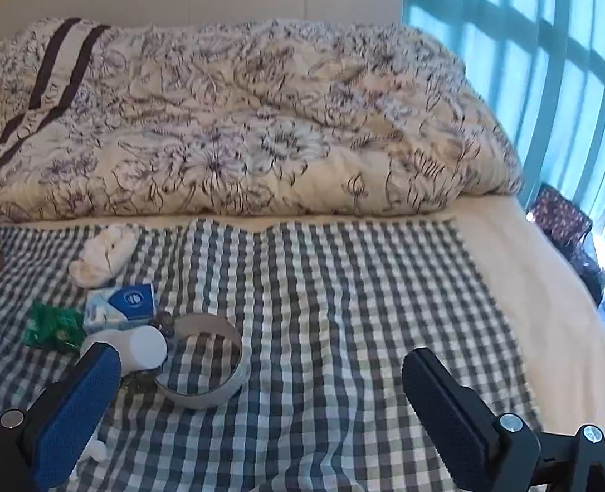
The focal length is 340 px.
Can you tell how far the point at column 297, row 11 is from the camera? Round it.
92 cm
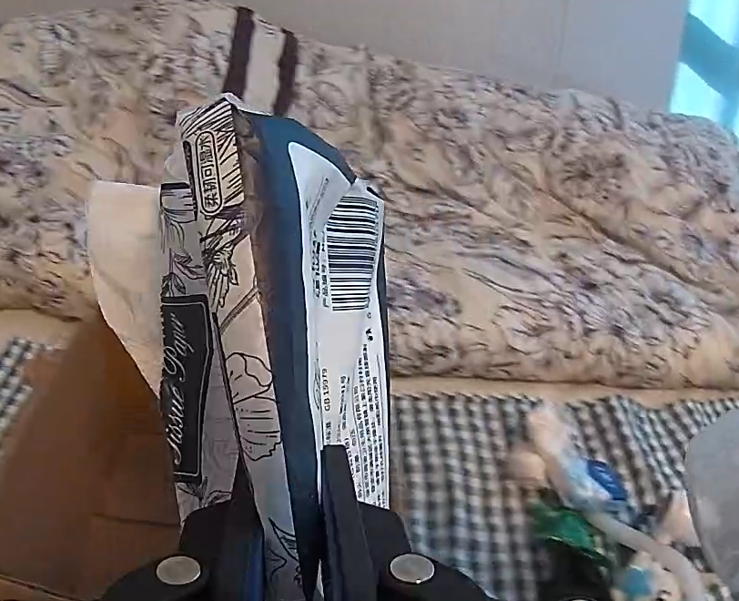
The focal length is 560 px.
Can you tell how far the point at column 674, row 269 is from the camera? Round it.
69 cm
